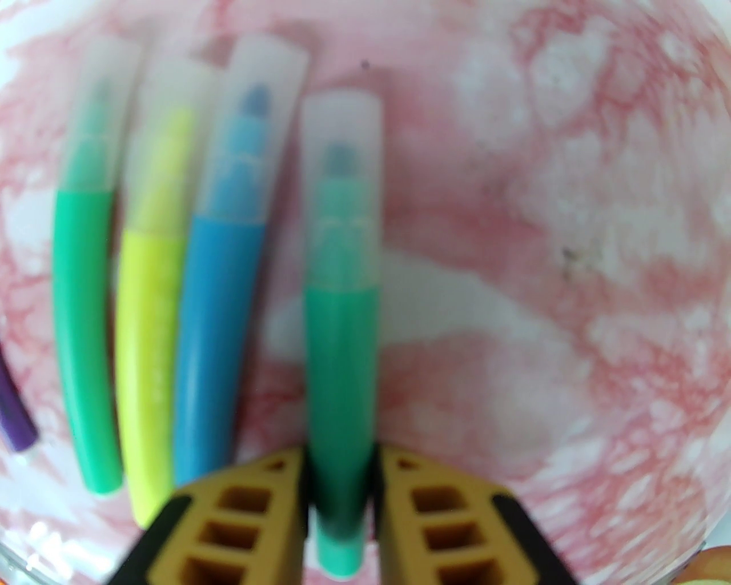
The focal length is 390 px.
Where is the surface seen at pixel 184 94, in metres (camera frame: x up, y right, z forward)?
(0.041, -0.035, 0.073)

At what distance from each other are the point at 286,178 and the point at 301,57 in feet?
0.088

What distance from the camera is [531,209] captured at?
0.077 metres

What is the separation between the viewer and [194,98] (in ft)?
0.239

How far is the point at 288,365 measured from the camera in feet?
0.284

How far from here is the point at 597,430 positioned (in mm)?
91

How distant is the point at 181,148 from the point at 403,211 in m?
0.050

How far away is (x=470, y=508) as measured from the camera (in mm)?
59

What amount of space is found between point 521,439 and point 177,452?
92mm

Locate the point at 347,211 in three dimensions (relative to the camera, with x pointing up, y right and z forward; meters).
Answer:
(0.012, 0.001, 0.071)

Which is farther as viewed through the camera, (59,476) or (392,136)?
(59,476)

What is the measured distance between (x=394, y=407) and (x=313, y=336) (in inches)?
1.20

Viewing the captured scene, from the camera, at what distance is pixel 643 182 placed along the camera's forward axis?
0.243ft

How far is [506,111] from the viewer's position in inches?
2.85

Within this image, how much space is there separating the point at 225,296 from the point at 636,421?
133 mm

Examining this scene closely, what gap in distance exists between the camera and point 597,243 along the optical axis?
7.8cm

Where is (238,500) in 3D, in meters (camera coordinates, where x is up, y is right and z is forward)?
(-0.048, -0.022, 0.068)

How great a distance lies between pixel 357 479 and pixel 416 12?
0.352ft

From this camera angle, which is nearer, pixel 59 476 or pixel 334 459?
pixel 334 459

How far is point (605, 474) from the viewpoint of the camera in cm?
9.7

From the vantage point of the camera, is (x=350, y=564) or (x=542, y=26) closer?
(x=542, y=26)
